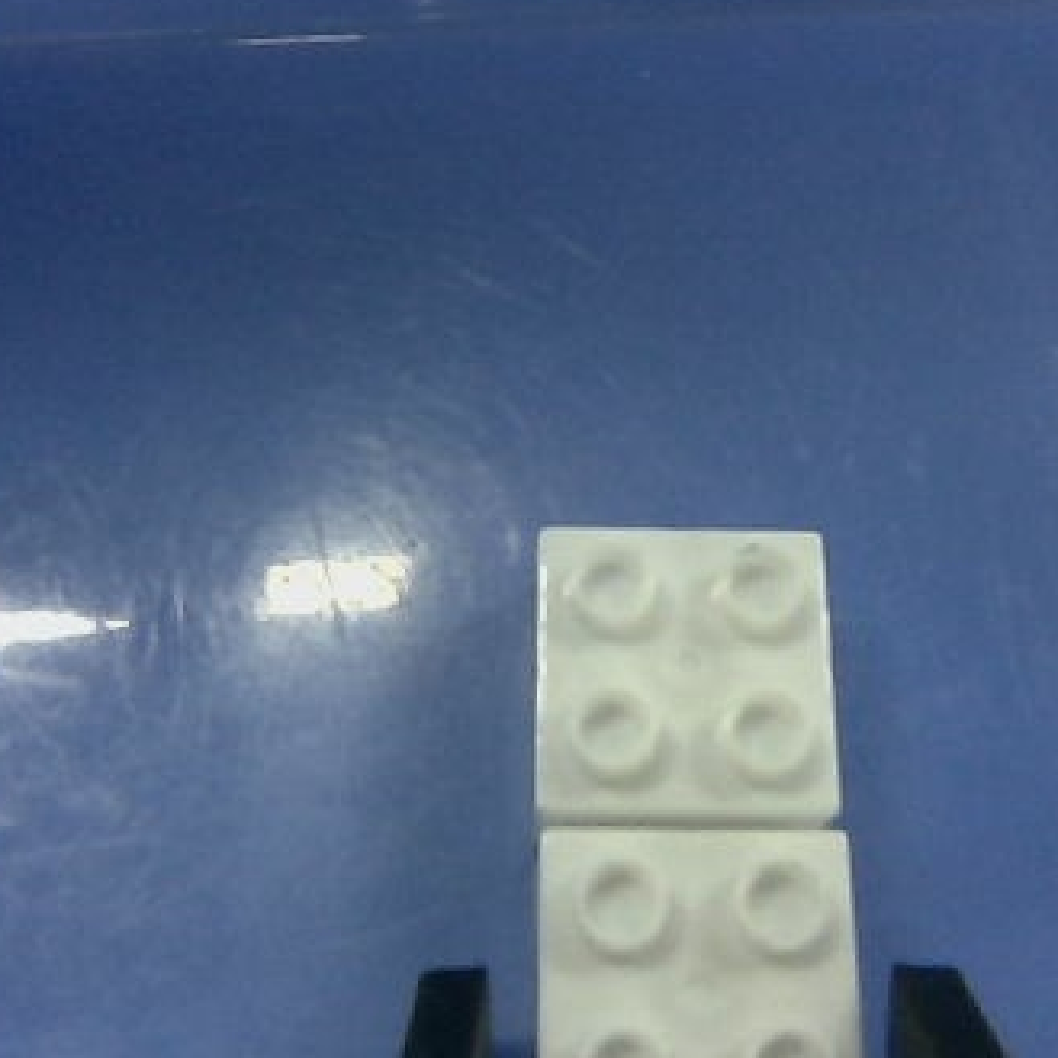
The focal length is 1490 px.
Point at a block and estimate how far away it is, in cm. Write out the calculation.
Location: (696, 950)
Opposite edges: (541, 996), (857, 996)
Size in the image = 857 - 541 = 316 px
Physical size ≈ 3.1 cm
Distance from the camera = focal length * physical size / size in the image = 1490 * 3.1 / 316 = 14.6 cm
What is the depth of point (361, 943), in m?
0.166
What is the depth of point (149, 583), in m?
0.181
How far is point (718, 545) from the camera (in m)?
0.165
